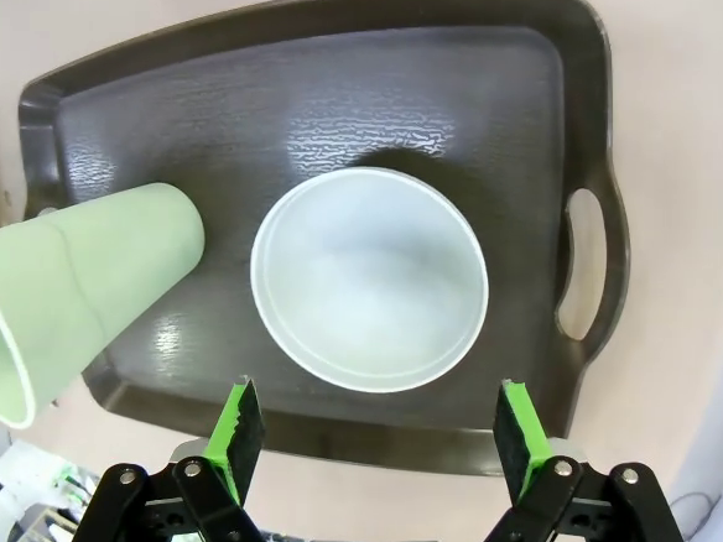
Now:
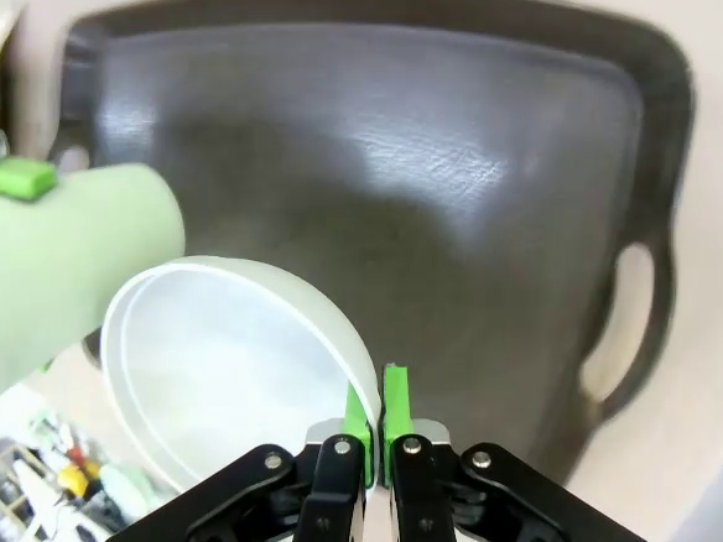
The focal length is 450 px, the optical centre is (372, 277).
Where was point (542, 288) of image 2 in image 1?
[504, 246]
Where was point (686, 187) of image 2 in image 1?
[619, 126]
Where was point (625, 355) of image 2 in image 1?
[596, 293]
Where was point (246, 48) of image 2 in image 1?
[190, 82]
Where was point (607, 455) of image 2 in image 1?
[603, 391]
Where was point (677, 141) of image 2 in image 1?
[599, 86]
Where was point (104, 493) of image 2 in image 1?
hidden
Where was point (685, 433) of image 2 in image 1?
[672, 355]
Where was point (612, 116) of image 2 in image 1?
[535, 76]
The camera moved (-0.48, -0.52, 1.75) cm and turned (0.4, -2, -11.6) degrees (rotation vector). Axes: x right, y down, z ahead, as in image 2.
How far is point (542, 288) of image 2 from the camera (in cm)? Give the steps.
Same point in image 1: (504, 246)
Lens distortion: too large to triangulate
Depth: about 22.0 cm
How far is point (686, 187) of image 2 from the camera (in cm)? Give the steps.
Same point in image 1: (619, 126)
Lens distortion: too large to triangulate
Depth: about 18.2 cm
